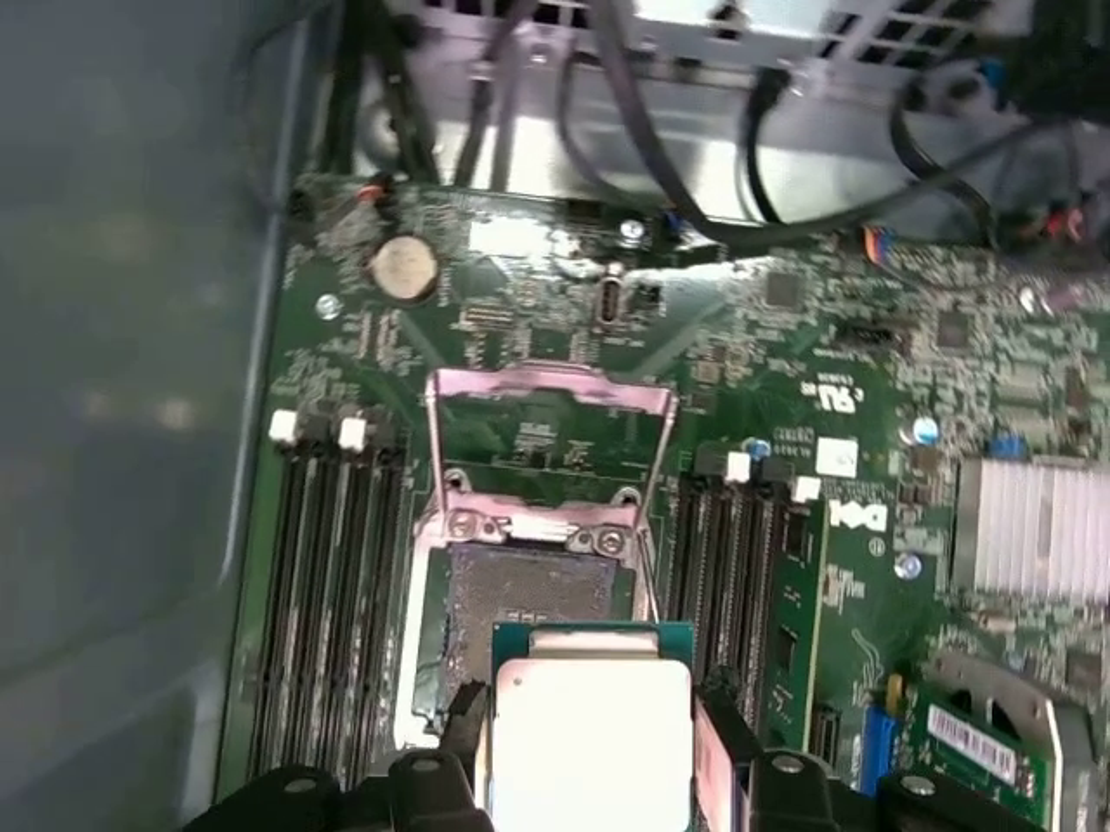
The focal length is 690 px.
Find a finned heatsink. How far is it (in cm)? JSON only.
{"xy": [1031, 520], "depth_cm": 21.3}
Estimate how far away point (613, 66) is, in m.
0.16
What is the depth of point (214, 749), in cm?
21.2
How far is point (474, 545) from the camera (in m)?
0.21
